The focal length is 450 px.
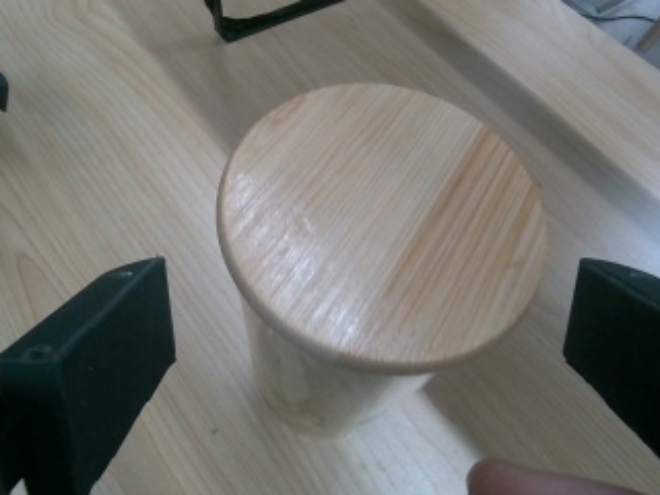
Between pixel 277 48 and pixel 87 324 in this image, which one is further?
pixel 277 48

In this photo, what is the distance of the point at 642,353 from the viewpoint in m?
0.079

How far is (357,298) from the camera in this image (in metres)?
0.090

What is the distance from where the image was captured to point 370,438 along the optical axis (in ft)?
0.719

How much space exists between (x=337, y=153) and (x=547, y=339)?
0.204 meters

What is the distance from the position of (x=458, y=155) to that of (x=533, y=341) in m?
0.180

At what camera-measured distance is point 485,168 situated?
0.109 meters

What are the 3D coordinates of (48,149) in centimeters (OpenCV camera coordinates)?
(-17.6, -6.1, 27.8)

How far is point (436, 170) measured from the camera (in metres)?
0.108

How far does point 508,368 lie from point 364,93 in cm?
18.7

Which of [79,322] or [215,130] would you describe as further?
[215,130]

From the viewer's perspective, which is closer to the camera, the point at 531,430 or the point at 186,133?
the point at 531,430

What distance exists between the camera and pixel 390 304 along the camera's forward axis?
91mm

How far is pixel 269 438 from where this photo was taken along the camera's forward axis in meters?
0.215

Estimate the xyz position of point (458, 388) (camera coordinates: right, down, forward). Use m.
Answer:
(0.068, 0.074, 0.234)

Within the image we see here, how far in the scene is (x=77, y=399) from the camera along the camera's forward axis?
64mm

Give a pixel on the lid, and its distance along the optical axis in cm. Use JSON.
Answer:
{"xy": [380, 217], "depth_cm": 10.0}

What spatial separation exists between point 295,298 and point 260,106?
25.2 cm
